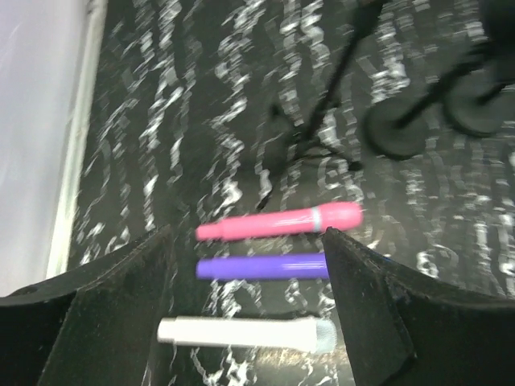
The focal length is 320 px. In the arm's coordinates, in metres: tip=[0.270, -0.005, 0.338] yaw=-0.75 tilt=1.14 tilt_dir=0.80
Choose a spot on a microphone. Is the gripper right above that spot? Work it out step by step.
Microphone: at (310, 334)
Going straight down, the gripper lands at: (238, 265)
Offset right in the image ≈ 0.095 m
Offset up in the image ≈ -0.088 m
Image right, in the arm's axes = (cos(yaw), sin(yaw)) = (cos(-0.75), sin(-0.75)) = (0.732, -0.682)
Image up, in the arm's axes = (-sin(yaw), cos(yaw)) = (0.682, 0.732)
Move = offset right · image right + offset up · image up = 0.095 · (0.732, -0.682) + (-0.088) · (0.682, 0.732) = (0.010, -0.129) m
New position = tip + move = (0.270, -0.005) + (0.010, -0.129) = (0.280, -0.134) m
Length of the move = √(0.010² + (-0.129)²) = 0.129 m
Lined up (within 0.02 m)? 0.129 ≥ 0.02, so no
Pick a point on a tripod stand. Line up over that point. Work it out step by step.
Tripod stand: at (301, 137)
Going straight down, the gripper lands at: (238, 265)
Offset right in the image ≈ 0.096 m
Offset up in the image ≈ 0.201 m
Image right, in the arm's axes = (cos(yaw), sin(yaw)) = (cos(-0.75), sin(-0.75)) = (0.732, -0.682)
Image up, in the arm's axes = (-sin(yaw), cos(yaw)) = (0.682, 0.732)
Move = offset right · image right + offset up · image up = 0.096 · (0.732, -0.682) + 0.201 · (0.682, 0.732) = (0.207, 0.082) m
New position = tip + move = (0.270, -0.005) + (0.207, 0.082) = (0.477, 0.077) m
Length of the move = √(0.207² + 0.082²) = 0.223 m
Lined up before moving (within 0.02 m)? 0.223 ≥ 0.02, so no
